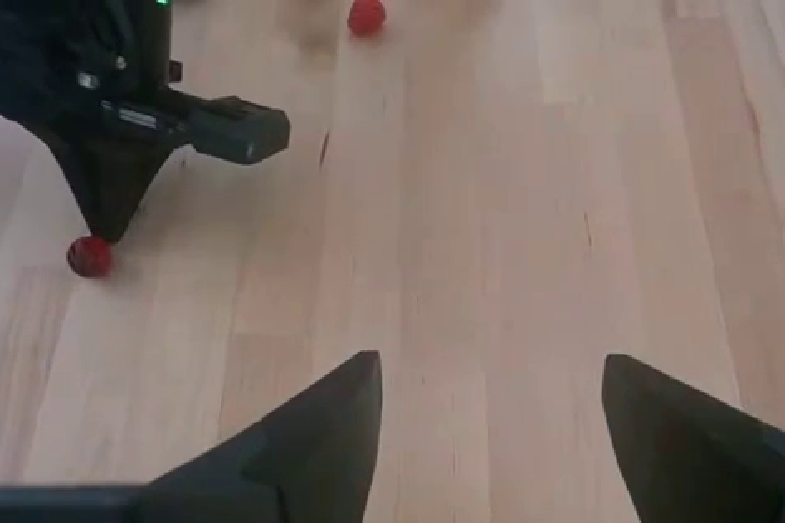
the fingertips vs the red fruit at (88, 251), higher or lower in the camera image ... lower
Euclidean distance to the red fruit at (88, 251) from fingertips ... 29.2 centimetres
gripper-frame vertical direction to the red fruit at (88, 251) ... down
